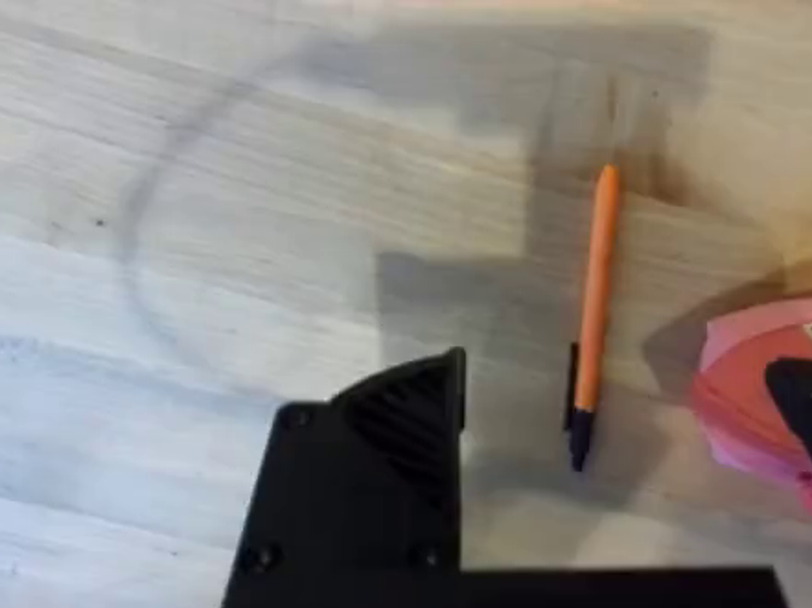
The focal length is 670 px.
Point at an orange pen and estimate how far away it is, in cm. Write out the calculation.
Pixel: (591, 303)
Edges: (573, 468), (610, 165)
Apparent size = sqrt((610 - 573)^2 + (468 - 165)^2) = 305 px
Real size: about 14.3 cm
Depth = focal length * real size / apparent size = 670 * 14.3 / 305 = 31.4 cm
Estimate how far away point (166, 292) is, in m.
0.316
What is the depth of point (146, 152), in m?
0.303
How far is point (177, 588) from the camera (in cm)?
35.0
